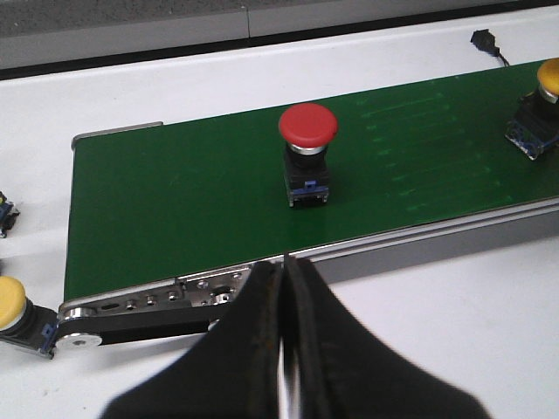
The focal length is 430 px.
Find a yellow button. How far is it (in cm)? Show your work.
Location: (12, 291)
Edge pixels: (13, 278), (13, 321)
Apparent span = 321 - 278 = 43 px
Real span ≈ 2.9 cm
Distance = focal length · real span / apparent span = 430 · 2.9 / 43 = 29.0 cm
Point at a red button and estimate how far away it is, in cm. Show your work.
Location: (307, 124)
Edge pixels: (279, 125), (337, 125)
Apparent span = 337 - 279 = 58 px
Real span ≈ 3.7 cm
Distance = focal length · real span / apparent span = 430 · 3.7 / 58 = 27.4 cm
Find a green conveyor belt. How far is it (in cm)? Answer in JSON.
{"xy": [179, 198], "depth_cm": 33.7}
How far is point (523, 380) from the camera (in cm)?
32.2
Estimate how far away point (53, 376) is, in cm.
32.6
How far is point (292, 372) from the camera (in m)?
0.110
